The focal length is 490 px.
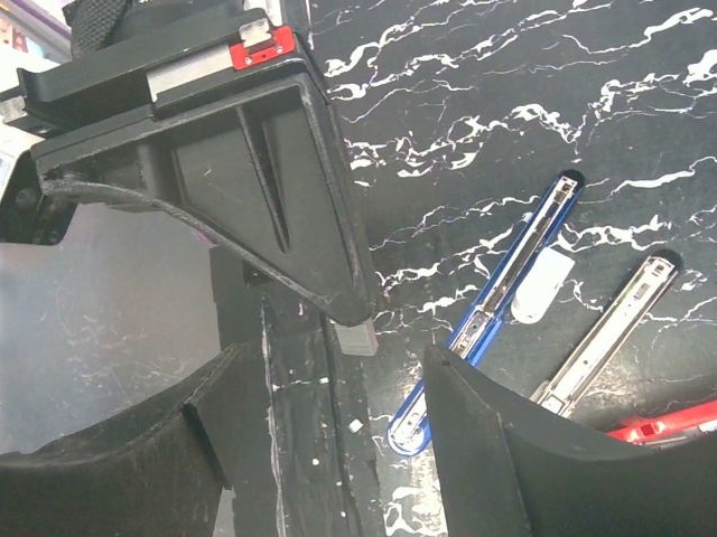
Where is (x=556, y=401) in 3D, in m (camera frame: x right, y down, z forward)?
(0.156, 0.105, 0.386)

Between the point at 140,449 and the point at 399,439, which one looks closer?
the point at 140,449

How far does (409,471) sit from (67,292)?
487 millimetres

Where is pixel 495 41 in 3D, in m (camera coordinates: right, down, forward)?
(0.139, -0.231, 0.498)

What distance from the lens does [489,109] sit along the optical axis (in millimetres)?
485

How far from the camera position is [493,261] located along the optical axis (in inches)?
17.76

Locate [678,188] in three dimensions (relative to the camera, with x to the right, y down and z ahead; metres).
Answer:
(0.268, -0.067, 0.414)

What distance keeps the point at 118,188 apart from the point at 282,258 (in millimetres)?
61

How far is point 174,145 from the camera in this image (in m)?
0.165

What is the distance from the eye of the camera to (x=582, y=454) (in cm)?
6.5

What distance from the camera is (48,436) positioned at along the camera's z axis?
57.6 centimetres

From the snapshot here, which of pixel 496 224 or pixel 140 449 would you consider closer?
pixel 140 449

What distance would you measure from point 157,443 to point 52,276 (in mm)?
672

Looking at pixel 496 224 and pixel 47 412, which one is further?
pixel 47 412

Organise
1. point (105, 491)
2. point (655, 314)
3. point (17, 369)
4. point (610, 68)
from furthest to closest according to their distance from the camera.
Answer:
point (17, 369)
point (610, 68)
point (655, 314)
point (105, 491)

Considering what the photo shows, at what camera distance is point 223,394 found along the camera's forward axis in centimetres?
11.0

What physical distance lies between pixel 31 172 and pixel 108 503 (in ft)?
0.582

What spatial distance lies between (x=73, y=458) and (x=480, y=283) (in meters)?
0.409

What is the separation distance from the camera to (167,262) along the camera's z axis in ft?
1.878

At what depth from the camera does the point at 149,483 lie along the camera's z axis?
7.4cm

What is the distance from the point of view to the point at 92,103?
15.6cm

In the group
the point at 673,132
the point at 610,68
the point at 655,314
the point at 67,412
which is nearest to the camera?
the point at 655,314

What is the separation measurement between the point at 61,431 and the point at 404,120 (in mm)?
545
